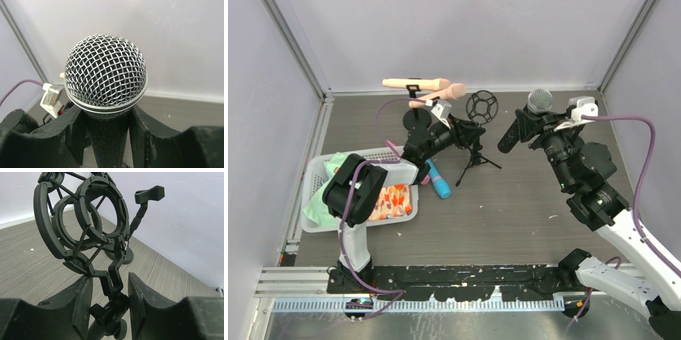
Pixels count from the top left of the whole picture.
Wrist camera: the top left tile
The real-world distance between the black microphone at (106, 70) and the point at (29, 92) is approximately 96.7 centimeters.
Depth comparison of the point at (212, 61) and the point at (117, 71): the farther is the point at (212, 61).
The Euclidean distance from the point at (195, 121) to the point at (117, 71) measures 59.2 centimeters.
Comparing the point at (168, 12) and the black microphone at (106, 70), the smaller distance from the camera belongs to the black microphone at (106, 70).
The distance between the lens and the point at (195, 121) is 56.2 centimeters.
